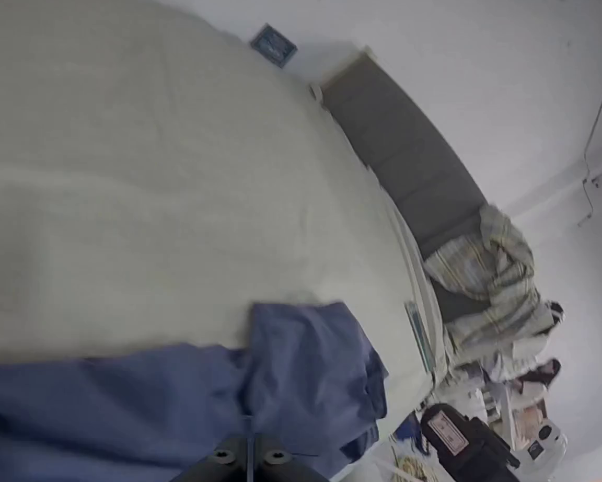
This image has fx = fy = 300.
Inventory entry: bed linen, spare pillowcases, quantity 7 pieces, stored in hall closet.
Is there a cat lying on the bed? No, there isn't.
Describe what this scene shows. A tilted view looks across a bed with a pale cover and a dark grey headboard against a white wall. Blue fabric lies on the bed near the gripper, and more cloth is draped over the headboard. Beyond the bed is a cluttered area with assorted items.
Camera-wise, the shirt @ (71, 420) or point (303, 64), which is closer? shirt @ (71, 420)
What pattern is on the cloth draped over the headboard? A plaid check pattern
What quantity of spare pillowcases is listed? 7 pieces
